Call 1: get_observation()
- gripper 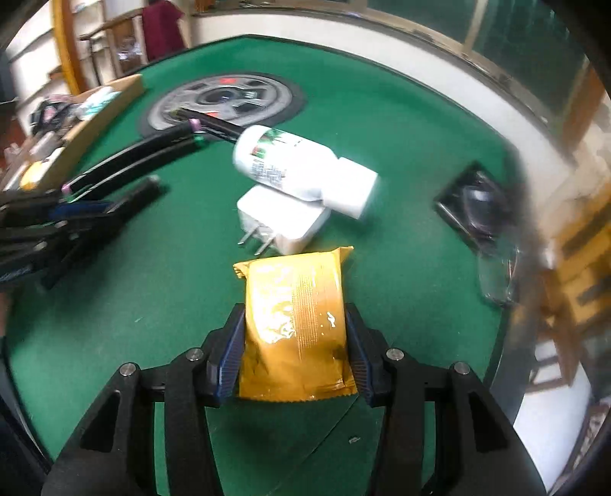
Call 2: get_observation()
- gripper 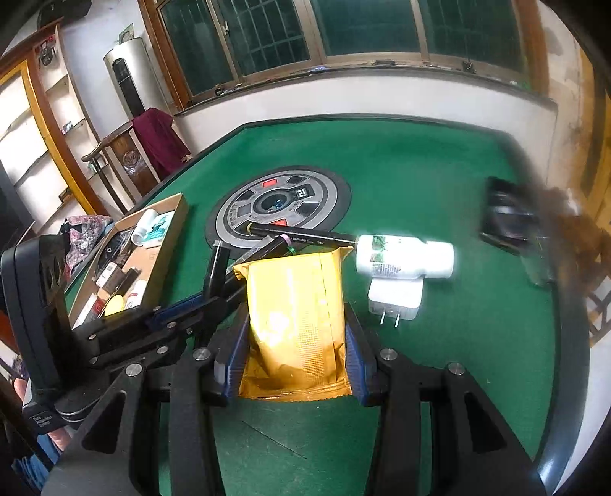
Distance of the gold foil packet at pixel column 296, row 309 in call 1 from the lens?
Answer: Roughly 10.3 centimetres
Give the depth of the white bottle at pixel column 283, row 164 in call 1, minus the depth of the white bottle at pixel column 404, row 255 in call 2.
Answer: -4.1 centimetres
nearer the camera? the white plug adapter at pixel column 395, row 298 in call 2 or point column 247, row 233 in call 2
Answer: The white plug adapter at pixel column 395, row 298 in call 2
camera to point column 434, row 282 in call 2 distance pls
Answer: Roughly 19.2 centimetres
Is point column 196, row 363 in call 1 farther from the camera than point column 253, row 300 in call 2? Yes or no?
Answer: No
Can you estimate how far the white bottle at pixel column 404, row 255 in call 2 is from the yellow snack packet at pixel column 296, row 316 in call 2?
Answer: Roughly 10.4 centimetres
